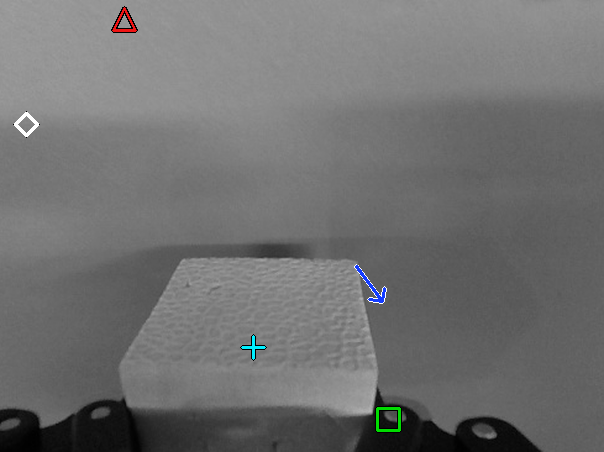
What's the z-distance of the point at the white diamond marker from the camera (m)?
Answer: Approx. 0.165m.
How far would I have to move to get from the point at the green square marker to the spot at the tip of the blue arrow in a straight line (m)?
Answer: Approx. 0.091m.
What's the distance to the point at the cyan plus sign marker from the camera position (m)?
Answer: Approx. 0.113m.
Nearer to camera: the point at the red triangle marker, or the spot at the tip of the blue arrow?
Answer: The point at the red triangle marker.
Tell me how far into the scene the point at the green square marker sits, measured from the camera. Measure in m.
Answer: Approx. 0.117m.
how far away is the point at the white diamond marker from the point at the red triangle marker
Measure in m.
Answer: Approx. 0.051m.
